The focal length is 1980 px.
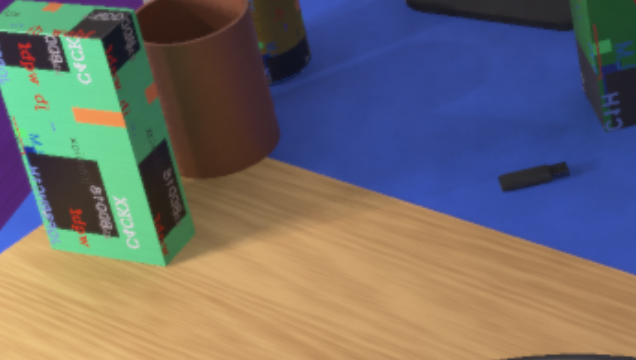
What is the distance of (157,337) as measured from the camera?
122.9 cm

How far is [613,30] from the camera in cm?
128.8

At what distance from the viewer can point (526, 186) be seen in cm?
128.7

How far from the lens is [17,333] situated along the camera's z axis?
1263mm

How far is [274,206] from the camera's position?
1329 millimetres
